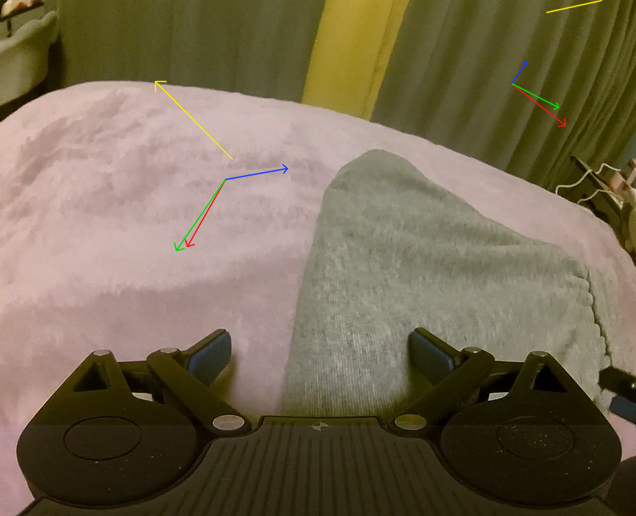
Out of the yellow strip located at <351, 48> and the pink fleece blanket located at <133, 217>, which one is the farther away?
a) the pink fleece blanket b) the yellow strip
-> b)
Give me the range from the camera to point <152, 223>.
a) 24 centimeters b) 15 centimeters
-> a)
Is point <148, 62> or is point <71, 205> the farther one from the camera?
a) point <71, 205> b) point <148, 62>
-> b)
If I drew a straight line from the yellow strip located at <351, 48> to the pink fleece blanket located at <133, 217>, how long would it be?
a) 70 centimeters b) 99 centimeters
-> b)
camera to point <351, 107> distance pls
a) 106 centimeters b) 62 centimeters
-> a)
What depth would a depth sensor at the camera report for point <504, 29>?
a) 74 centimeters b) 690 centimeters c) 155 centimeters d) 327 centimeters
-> a)
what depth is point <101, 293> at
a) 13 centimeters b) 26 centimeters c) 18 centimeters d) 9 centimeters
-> c)
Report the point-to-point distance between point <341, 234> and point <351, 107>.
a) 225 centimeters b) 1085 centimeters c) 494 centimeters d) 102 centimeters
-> d)
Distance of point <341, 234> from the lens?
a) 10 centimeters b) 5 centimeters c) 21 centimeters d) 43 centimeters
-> c)
